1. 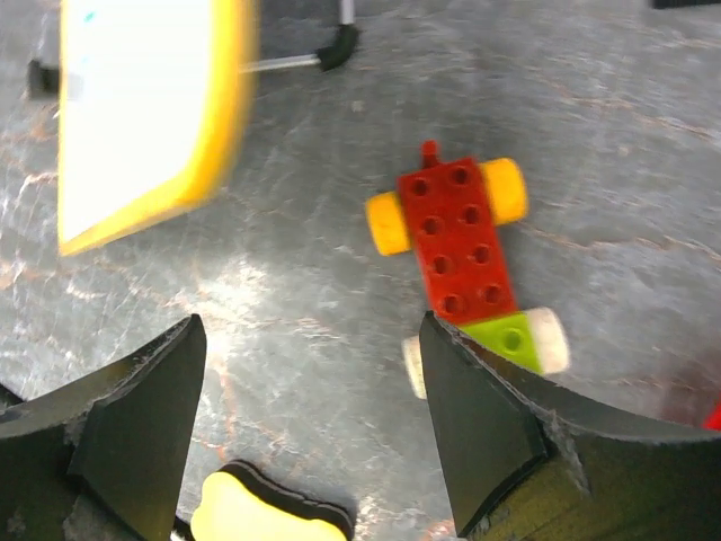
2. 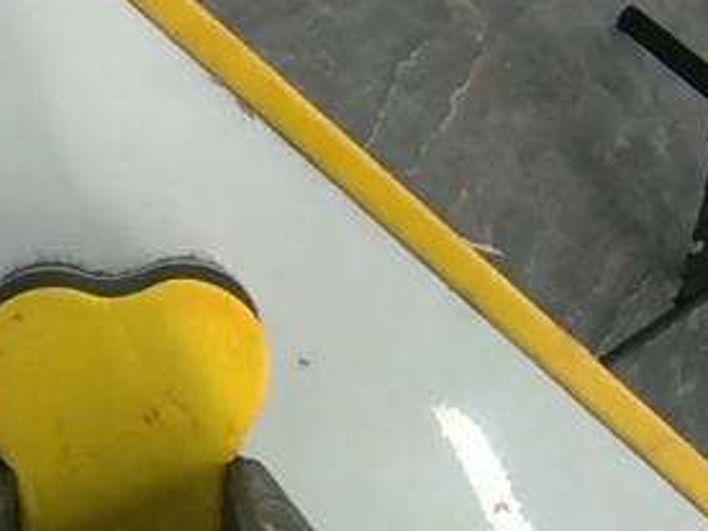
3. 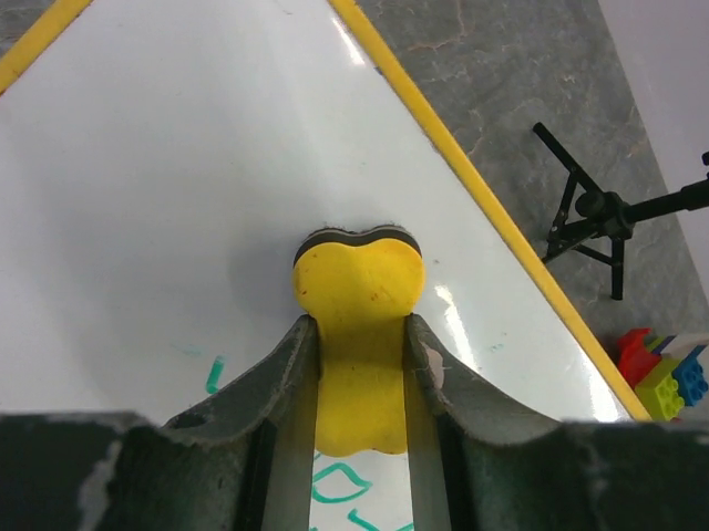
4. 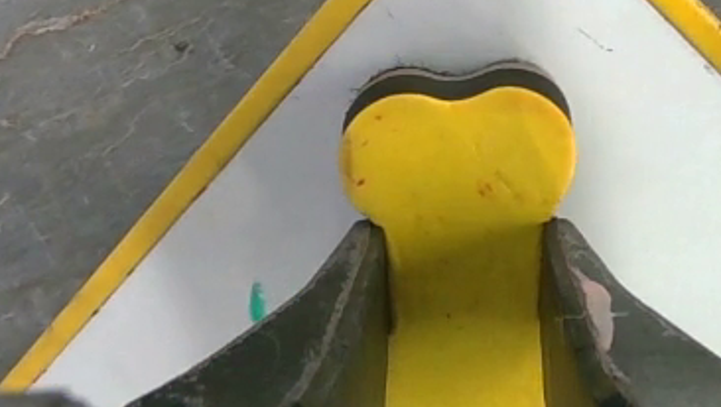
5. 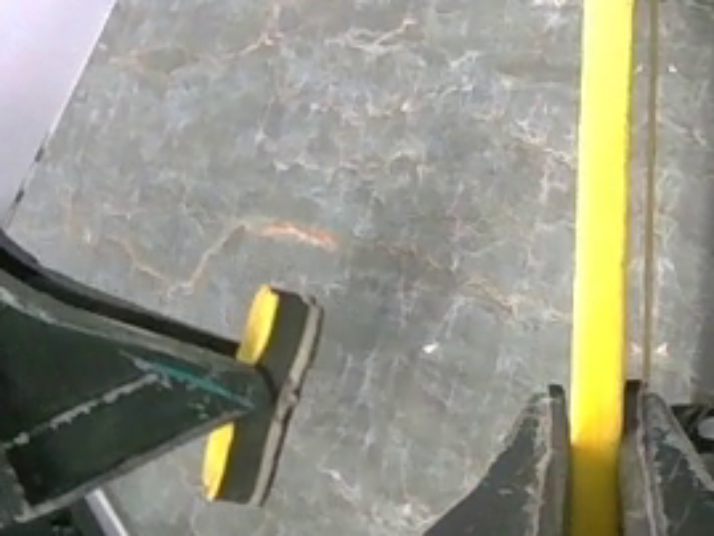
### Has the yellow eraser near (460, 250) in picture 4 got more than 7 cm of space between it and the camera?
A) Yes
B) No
A

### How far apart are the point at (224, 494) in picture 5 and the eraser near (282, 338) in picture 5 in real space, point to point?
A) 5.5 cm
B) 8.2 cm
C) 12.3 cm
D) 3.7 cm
A

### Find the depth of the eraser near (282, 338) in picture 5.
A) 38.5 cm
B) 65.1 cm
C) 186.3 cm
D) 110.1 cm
A

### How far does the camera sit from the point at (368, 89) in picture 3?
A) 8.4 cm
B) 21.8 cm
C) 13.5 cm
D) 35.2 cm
C

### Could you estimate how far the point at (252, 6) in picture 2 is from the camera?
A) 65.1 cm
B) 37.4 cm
B

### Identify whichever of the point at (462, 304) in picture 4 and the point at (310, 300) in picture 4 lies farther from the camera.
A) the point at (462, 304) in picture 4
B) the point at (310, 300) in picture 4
A

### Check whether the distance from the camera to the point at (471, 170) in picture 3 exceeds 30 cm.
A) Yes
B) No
B

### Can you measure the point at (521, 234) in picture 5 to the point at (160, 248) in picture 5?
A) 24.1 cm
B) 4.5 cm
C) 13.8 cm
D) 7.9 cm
A

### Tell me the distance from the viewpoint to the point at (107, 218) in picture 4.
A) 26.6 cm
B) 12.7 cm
A

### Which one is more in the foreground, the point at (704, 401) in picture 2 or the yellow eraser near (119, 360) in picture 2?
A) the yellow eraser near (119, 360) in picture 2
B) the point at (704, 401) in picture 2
A

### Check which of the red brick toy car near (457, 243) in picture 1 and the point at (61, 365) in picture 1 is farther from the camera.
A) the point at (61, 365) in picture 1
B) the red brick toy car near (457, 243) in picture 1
A

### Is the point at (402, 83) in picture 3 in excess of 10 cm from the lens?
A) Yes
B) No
A

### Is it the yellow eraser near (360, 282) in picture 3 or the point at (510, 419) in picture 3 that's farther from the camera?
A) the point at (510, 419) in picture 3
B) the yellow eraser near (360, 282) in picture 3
B

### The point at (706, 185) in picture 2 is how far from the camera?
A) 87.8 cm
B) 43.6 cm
B

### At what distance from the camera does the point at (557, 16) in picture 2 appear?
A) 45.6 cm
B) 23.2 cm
A

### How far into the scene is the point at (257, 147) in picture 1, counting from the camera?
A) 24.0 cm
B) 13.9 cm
A

